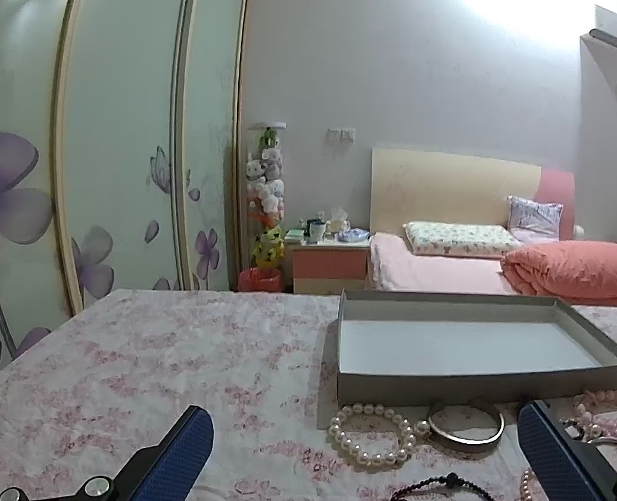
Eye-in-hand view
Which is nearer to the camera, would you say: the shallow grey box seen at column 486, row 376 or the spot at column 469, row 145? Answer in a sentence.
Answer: Of the shallow grey box seen at column 486, row 376 and the spot at column 469, row 145, nearest the camera position is the shallow grey box seen at column 486, row 376.
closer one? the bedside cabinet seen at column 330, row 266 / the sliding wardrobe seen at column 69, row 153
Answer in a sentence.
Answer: Between the bedside cabinet seen at column 330, row 266 and the sliding wardrobe seen at column 69, row 153, the lens is nearest to the sliding wardrobe.
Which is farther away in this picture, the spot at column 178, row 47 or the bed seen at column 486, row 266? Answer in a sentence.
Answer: In this photo, of the spot at column 178, row 47 and the bed seen at column 486, row 266, the more distant one is the bed seen at column 486, row 266.
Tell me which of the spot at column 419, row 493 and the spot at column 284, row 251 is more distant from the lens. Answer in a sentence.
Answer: Between the spot at column 419, row 493 and the spot at column 284, row 251, the more distant from the lens is the spot at column 284, row 251.
